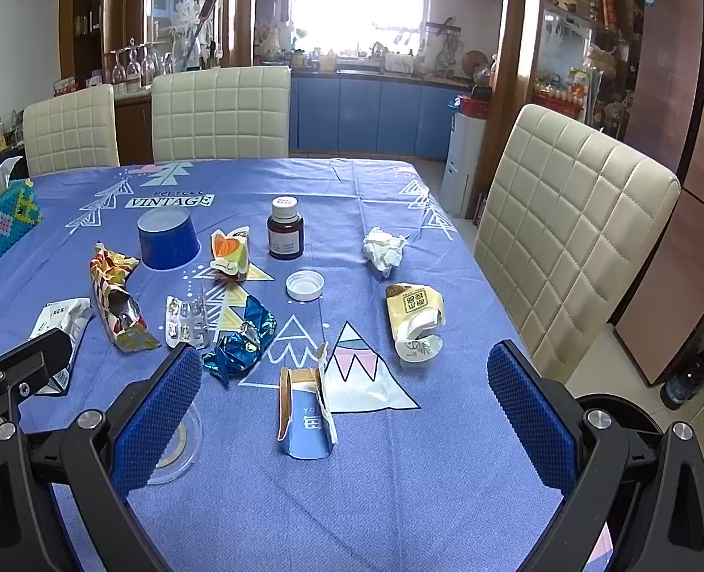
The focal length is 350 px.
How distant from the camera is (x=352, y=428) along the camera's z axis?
0.256 meters

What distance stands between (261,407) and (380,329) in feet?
0.455

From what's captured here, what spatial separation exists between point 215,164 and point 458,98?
1.848 metres

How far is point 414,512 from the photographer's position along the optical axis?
0.663 ft

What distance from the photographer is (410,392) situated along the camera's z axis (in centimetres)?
28.5

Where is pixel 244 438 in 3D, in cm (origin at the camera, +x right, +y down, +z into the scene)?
(-8.0, 11.7, 23.9)

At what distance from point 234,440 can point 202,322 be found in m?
0.134

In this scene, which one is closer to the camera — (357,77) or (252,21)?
(252,21)

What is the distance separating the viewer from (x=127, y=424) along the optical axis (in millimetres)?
67

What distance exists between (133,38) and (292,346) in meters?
2.053

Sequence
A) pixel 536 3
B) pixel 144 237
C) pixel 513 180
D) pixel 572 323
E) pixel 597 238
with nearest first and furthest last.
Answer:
pixel 144 237
pixel 597 238
pixel 572 323
pixel 513 180
pixel 536 3

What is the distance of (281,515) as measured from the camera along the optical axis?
0.195 m

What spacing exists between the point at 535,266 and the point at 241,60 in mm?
1724

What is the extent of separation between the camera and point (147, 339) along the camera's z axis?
0.283 meters

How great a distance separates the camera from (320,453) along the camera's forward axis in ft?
0.773

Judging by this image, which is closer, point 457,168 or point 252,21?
point 252,21

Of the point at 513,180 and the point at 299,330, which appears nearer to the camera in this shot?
the point at 299,330

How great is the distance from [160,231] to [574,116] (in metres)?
1.958

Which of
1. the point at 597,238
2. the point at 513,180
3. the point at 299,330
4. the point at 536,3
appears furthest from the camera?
the point at 536,3

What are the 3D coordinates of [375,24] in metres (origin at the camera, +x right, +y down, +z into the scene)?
(0.255, -2.561, 2.751)

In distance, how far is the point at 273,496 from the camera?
20.6cm

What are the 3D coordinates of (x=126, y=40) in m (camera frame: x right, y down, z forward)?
(-1.284, -1.354, 1.303)

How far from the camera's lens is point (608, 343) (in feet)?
4.413
